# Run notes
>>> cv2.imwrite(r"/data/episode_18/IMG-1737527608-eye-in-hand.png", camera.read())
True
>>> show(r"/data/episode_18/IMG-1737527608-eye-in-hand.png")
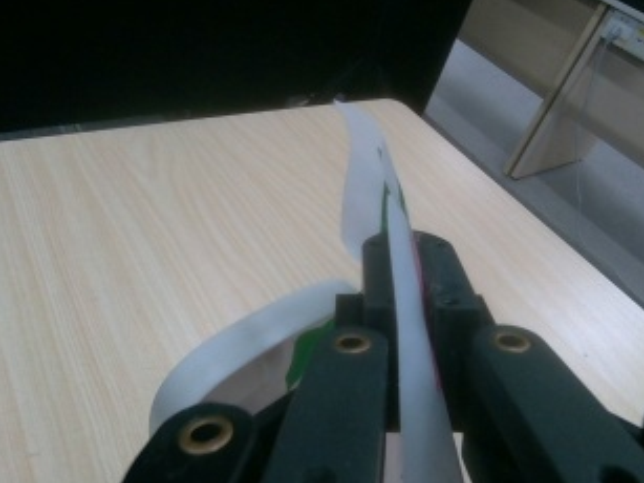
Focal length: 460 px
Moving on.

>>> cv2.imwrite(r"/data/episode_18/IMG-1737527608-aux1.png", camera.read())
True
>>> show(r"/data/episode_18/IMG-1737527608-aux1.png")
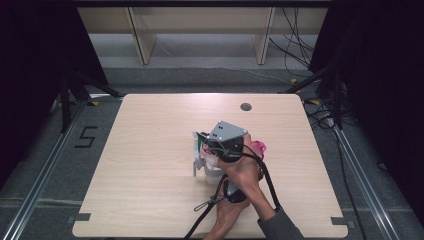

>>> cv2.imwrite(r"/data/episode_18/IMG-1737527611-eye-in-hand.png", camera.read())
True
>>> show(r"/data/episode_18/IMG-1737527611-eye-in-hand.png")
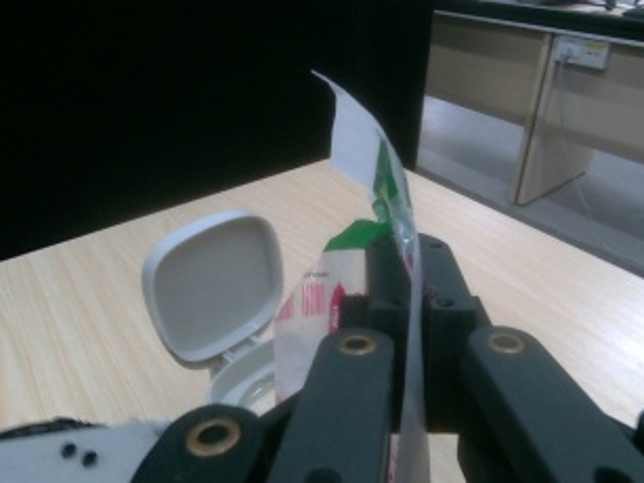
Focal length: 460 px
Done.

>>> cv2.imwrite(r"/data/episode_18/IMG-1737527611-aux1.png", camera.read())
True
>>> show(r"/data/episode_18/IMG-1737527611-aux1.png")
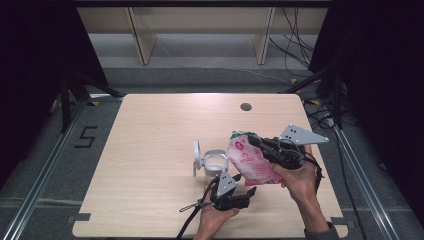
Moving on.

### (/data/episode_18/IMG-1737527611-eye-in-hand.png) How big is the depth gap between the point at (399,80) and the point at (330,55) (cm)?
Around 20.2 cm

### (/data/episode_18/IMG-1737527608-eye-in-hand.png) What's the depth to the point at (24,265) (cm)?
Around 33.1 cm

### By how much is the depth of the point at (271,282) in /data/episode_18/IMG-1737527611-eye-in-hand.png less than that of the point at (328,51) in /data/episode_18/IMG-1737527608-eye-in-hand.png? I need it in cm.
76.6 cm

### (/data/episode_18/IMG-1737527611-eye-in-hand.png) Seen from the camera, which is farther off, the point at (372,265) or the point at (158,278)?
The point at (158,278)

